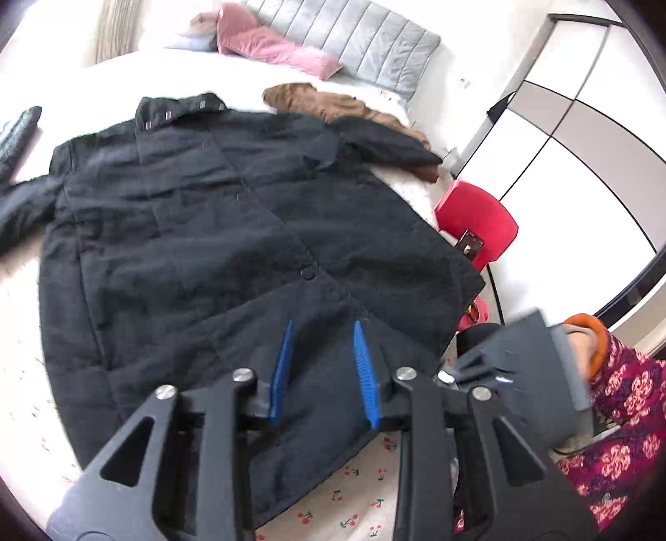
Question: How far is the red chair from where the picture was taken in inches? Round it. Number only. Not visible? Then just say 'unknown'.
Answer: 25

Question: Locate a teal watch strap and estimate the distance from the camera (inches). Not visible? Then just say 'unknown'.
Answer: unknown

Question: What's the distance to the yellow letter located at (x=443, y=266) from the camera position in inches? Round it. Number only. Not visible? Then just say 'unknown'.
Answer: unknown

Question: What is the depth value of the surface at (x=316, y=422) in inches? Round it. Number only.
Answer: 8

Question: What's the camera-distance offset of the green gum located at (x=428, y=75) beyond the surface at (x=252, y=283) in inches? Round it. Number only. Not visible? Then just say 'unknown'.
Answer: unknown

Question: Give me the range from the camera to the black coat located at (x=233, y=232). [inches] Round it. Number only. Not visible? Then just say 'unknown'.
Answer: 12

